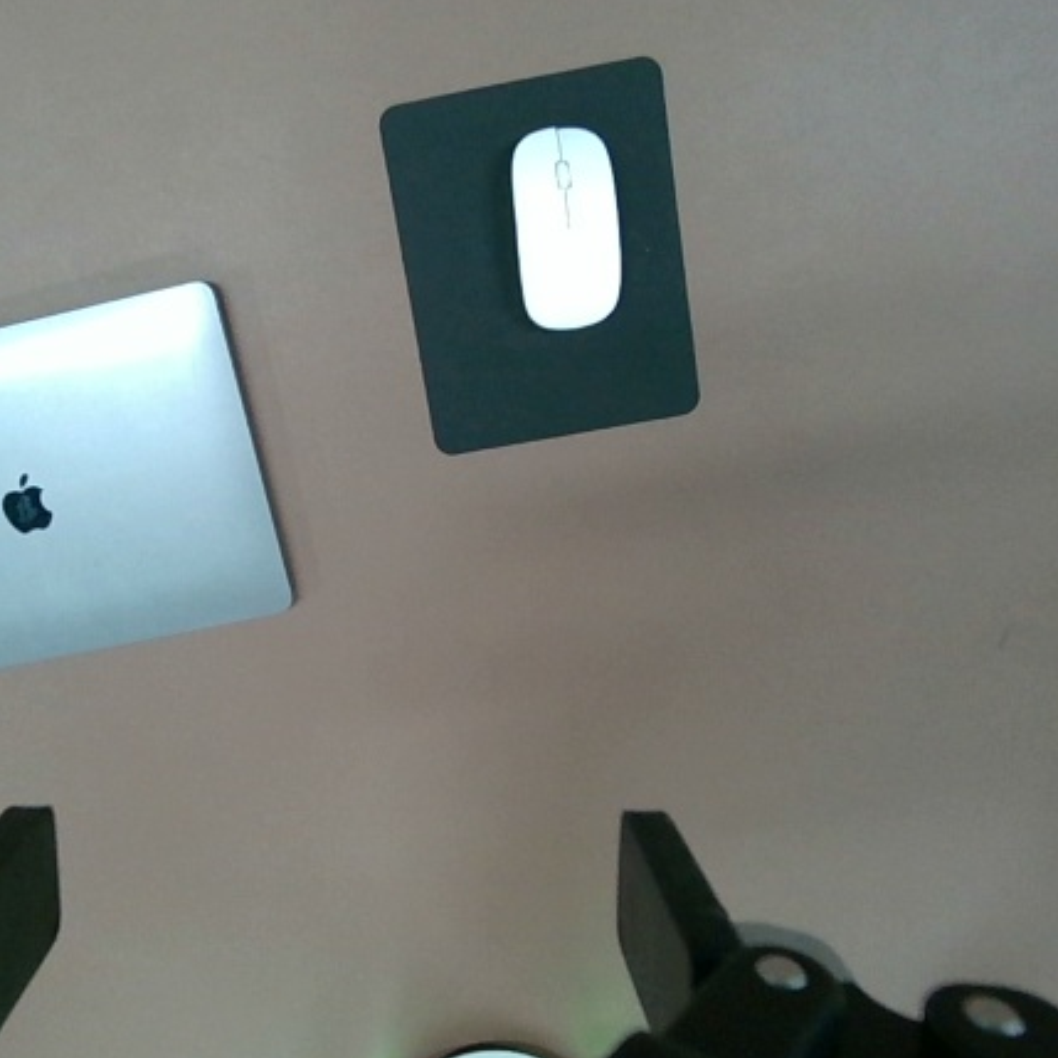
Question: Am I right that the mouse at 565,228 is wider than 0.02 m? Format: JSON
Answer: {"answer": true}

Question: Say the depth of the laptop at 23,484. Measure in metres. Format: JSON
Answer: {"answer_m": 0.601}

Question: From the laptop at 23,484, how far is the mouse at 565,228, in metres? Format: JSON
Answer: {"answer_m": 0.367}

